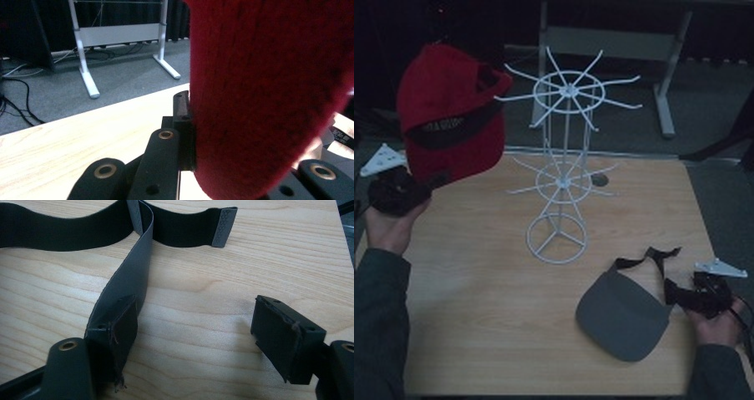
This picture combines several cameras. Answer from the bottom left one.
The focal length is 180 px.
the dark strap seen at (129,284) z-depth: 8.7 centimetres
point (59,249) range from camera: 13.7 centimetres
direct distance point (106,244)–point (59,249): 3.6 centimetres
point (305,218) depth beyond point (104,230): 2.7 centimetres
Euclidean the dark strap seen at (129,284)–point (290,267): 11.4 centimetres
point (119,369) or point (117,223) in front: point (119,369)
range to point (106,244): 14.0 centimetres
